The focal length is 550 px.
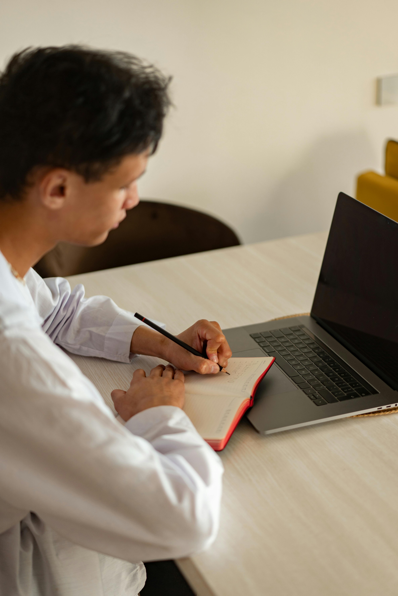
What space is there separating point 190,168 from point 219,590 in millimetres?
1944

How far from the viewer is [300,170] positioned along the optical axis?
258cm

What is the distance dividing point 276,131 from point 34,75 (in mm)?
1912

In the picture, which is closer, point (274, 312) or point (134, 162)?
point (134, 162)

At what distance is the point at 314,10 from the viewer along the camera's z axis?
7.42 feet

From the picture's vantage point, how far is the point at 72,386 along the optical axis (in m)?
0.62

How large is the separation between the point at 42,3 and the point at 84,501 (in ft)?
5.90

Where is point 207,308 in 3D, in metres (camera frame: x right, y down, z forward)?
(0.02, 0.02, 1.28)

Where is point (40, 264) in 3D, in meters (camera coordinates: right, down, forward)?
(-0.50, -0.11, 1.73)

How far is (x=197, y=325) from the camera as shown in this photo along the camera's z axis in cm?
101

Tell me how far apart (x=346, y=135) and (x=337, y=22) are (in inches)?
19.4

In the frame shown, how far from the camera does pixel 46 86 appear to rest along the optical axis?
639 millimetres

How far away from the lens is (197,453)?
2.32 feet

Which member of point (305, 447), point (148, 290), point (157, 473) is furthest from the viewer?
point (148, 290)

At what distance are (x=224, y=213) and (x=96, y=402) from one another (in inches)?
77.5

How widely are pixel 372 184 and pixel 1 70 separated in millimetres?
1545

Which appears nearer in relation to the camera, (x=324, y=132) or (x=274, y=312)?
(x=274, y=312)

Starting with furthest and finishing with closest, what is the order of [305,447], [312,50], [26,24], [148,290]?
1. [312,50]
2. [26,24]
3. [148,290]
4. [305,447]

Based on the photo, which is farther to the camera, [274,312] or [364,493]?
[274,312]

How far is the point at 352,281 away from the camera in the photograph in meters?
1.06

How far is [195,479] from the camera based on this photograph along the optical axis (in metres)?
0.66

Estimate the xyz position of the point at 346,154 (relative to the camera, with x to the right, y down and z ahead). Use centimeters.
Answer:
(72, -70, 265)

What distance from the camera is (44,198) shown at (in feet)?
2.23
